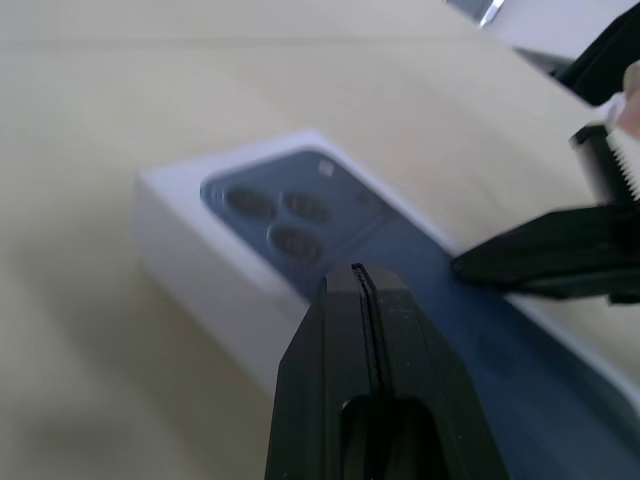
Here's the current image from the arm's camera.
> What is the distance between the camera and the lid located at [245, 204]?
In camera coordinates, the lid located at [245, 204] has a depth of 121 millimetres.
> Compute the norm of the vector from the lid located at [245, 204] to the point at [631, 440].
Going straight from the lid located at [245, 204] to the point at [631, 440] covers 139 millimetres.
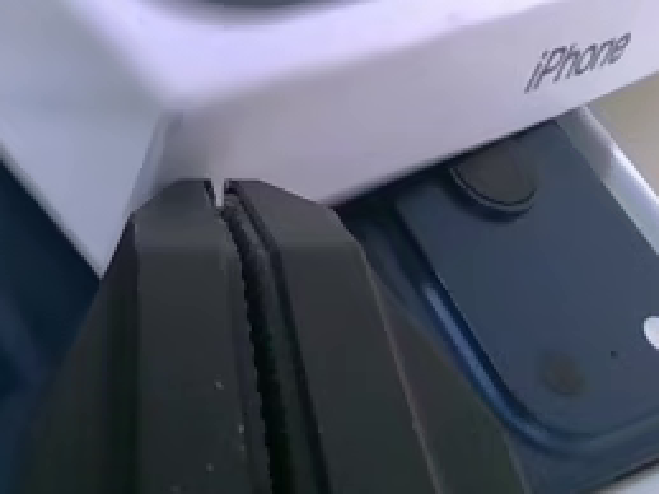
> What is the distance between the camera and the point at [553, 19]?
In camera coordinates, the point at [553, 19] has a depth of 134 millimetres.
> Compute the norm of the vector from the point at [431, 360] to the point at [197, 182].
Going straight from the point at [431, 360] to the point at [197, 182] covers 35 millimetres.
